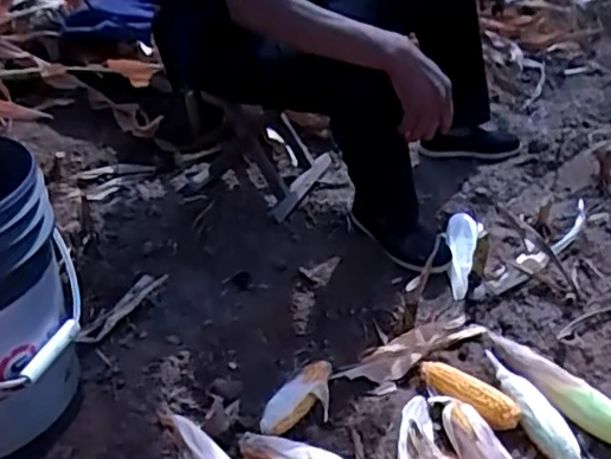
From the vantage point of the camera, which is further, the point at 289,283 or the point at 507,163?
the point at 507,163

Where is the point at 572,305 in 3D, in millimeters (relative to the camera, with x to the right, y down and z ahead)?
(482, 138, 1223)

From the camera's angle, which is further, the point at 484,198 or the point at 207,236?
the point at 484,198

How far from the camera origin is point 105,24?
1687mm

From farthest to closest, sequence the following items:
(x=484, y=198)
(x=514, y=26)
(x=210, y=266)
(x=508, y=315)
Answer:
(x=514, y=26)
(x=484, y=198)
(x=210, y=266)
(x=508, y=315)

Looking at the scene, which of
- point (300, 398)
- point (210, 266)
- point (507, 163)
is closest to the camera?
point (300, 398)

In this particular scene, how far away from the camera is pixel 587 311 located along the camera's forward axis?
1209mm

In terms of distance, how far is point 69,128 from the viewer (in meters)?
1.716

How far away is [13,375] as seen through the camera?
0.852 m

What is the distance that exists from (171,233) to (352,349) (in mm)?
448

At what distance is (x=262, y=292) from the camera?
4.235ft

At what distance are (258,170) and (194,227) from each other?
31.8 centimetres

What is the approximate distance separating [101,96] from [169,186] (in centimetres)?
39.8

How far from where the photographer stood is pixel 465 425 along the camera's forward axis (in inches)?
36.34

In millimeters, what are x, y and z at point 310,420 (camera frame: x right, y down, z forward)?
(8, 287, 1041)

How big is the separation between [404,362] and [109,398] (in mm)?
458

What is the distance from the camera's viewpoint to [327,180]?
1604mm

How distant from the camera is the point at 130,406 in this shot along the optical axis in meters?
1.042

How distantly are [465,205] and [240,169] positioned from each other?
1.723 feet

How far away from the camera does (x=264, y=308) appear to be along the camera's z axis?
125.4 cm

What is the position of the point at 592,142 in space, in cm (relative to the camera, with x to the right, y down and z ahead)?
(72.3, -21.9, 170.0)

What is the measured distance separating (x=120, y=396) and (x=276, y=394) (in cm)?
23.4

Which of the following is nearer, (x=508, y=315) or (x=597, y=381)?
(x=597, y=381)
